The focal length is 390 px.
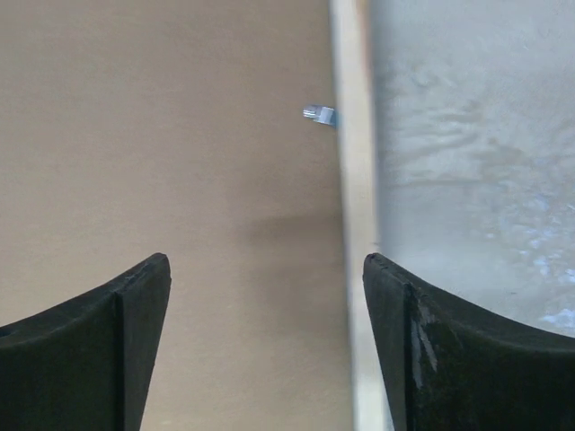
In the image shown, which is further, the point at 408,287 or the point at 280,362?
the point at 280,362

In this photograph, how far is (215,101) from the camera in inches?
7.99

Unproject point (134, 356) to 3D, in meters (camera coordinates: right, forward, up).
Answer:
(-0.044, 0.108, -0.040)

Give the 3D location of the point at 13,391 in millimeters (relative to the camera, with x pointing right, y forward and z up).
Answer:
(-42, 57, -27)

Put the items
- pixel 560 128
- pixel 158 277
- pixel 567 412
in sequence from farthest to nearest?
pixel 560 128 > pixel 158 277 > pixel 567 412

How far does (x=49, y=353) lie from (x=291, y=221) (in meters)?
0.15

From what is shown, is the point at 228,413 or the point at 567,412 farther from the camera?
the point at 228,413

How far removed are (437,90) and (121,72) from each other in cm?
16.3

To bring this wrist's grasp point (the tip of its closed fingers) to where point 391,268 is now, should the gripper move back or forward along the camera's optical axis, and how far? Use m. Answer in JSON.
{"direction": "back", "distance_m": 0.023}

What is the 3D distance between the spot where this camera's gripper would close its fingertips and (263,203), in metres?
0.06

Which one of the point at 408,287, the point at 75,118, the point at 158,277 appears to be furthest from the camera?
the point at 75,118

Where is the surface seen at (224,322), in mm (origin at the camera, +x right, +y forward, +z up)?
(-36, 216, -60)

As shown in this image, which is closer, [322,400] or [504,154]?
[504,154]

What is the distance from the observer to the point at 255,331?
0.702 feet

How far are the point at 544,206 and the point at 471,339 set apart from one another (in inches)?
5.94

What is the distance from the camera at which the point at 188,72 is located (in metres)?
0.20

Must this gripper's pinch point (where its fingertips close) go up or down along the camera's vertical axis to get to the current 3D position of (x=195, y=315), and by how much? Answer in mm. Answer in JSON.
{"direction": "down", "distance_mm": 39}

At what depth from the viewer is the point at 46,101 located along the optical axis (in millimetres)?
213

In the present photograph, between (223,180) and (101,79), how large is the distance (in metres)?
0.09

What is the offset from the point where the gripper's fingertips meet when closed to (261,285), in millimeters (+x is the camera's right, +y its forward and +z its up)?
(-6, 62, -20)

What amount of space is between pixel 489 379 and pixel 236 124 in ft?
0.55

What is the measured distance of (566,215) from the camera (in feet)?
0.62

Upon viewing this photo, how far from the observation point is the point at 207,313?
8.50 inches

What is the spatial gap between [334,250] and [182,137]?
0.329 feet

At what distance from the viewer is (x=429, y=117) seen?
0.19m

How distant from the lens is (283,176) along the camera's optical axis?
0.667ft

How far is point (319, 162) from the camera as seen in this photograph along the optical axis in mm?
201
